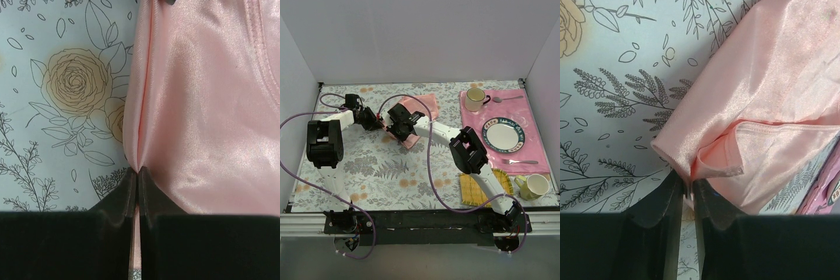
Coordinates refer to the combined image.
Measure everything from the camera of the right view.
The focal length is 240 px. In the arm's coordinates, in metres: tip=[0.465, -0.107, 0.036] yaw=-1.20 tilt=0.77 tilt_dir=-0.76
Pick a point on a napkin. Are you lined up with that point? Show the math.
Napkin: at (784, 72)
Going straight down, the gripper lands at: (673, 163)
Offset right in the picture ≈ 0.108 m
Offset up in the picture ≈ 0.044 m
Picture right, in the arm's axes = (cos(yaw), sin(yaw)) = (cos(-1.20), sin(-1.20)) = (0.362, -0.932)
Picture up, in the arm's axes = (-sin(yaw), cos(yaw)) = (0.932, 0.362)
Move = offset right × picture right + offset up × picture up = 0.108 × (0.362, -0.932) + 0.044 × (0.932, 0.362) = (0.080, -0.085) m
Target = tip + move = (0.465, -0.107) + (0.080, -0.085) = (0.545, -0.192) m
Distance to move = √(0.080² + (-0.085)²) = 0.117 m
Lined up (within 0.02 m)? 0.117 ≥ 0.02, so no
